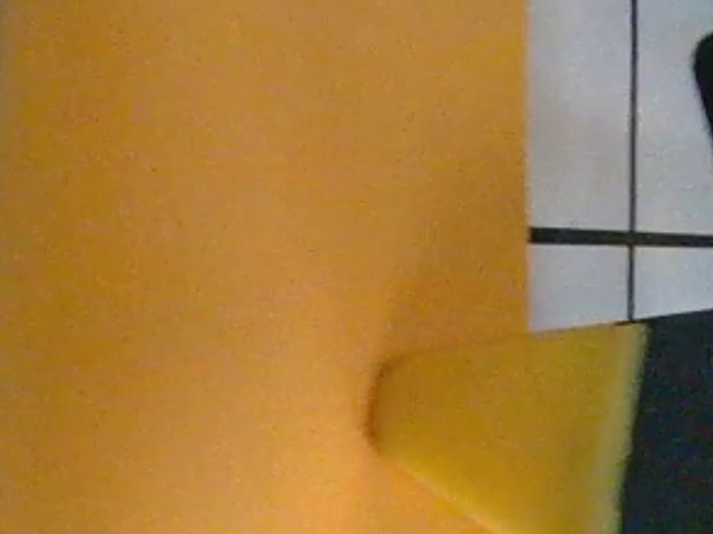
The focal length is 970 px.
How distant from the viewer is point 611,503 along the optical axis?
12.8 centimetres

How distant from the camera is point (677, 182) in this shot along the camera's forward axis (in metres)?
0.283

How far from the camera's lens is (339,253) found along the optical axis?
0.168 meters

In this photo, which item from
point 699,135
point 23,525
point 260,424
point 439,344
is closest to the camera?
point 23,525

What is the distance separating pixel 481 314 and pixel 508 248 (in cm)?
1.6

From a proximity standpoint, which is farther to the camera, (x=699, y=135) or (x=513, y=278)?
(x=699, y=135)

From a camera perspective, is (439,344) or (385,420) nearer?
(385,420)

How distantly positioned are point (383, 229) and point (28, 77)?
0.239 ft

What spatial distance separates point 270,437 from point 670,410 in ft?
0.200

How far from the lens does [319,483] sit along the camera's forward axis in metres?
0.164

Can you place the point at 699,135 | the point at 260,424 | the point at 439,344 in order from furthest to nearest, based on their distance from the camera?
1. the point at 699,135
2. the point at 439,344
3. the point at 260,424

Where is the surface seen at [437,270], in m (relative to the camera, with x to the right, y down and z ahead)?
(0.015, 0.001, 0.189)

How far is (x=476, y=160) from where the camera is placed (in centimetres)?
19.8

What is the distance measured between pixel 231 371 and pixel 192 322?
11 millimetres

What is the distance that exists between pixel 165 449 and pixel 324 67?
0.228 ft

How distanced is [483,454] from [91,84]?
0.076 m

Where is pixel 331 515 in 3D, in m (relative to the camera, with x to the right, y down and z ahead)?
(-0.004, 0.043, 0.166)

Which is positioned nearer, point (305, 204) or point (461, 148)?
point (305, 204)

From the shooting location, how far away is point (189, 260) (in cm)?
14.3

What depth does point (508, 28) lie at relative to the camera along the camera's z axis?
206 millimetres

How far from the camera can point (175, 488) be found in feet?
0.465

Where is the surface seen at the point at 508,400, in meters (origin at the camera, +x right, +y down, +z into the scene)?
(0.021, 0.019, 0.141)

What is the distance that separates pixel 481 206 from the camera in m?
0.199
